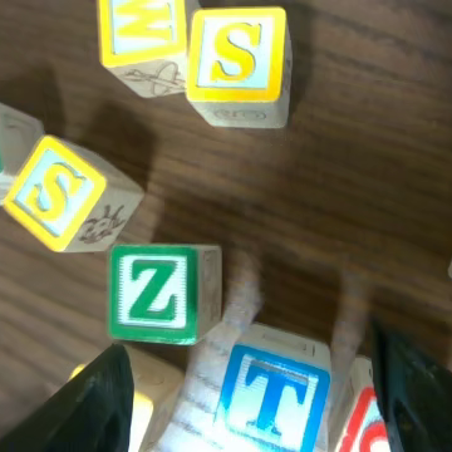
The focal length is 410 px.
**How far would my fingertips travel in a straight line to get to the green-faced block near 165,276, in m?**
0.043 meters

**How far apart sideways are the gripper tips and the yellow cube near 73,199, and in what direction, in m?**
left 0.055 meters

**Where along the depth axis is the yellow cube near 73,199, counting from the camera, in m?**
0.134 meters

